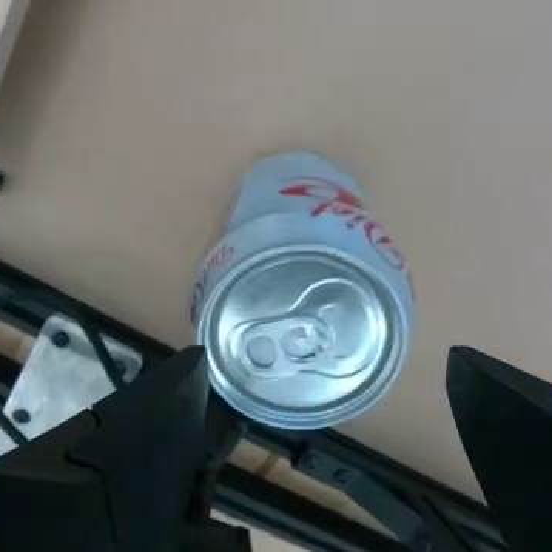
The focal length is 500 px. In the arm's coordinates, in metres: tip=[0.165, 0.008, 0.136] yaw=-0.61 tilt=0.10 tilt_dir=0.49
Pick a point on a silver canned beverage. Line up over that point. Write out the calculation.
Silver canned beverage: at (302, 295)
Going straight down, the gripper lands at: (326, 365)
Error right in the picture ≈ -0.006 m
Error up in the picture ≈ 0.017 m
Picture right, in the arm's axes = (cos(yaw), sin(yaw)) = (cos(-0.61), sin(-0.61)) = (0.820, -0.573)
Picture up, in the arm's axes = (-sin(yaw), cos(yaw)) = (0.573, 0.820)
Move = error right × picture right + error up × picture up = -0.006 × (0.820, -0.573) + 0.017 × (0.573, 0.820) = (0.005, 0.017) m
Target = tip + move = (0.165, 0.008) + (0.005, 0.017) = (0.170, 0.025) m
Distance to move = √(0.005² + 0.017²) = 0.018 m
Lined up to begin with (within 0.02 m)? 0.018 < 0.02, so yes
